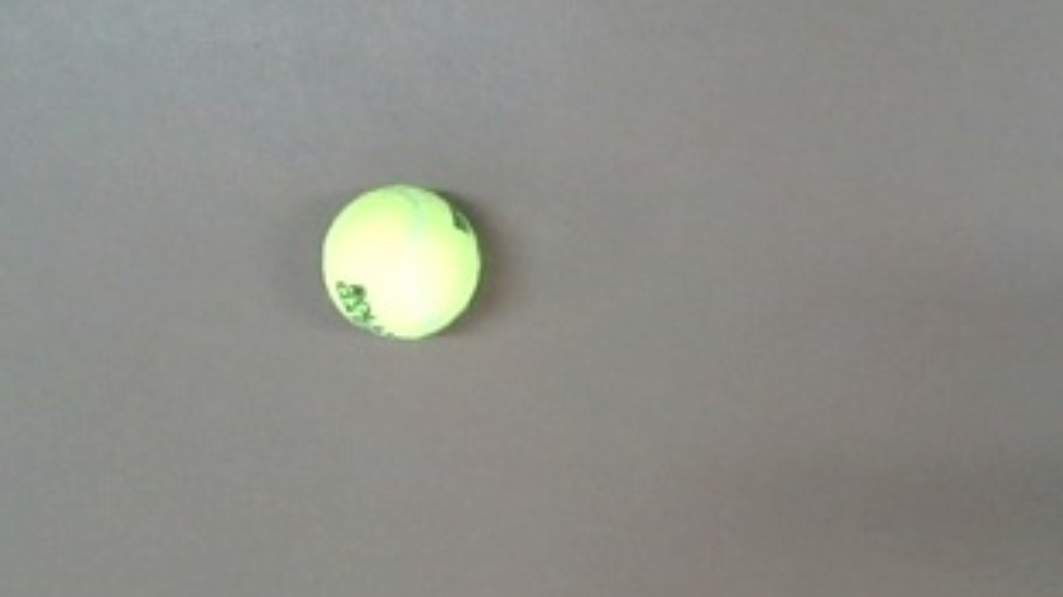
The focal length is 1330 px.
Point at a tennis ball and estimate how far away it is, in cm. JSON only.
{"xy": [399, 241], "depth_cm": 56.8}
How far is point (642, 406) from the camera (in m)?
0.64
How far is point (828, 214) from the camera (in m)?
0.62
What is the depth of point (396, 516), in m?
0.65
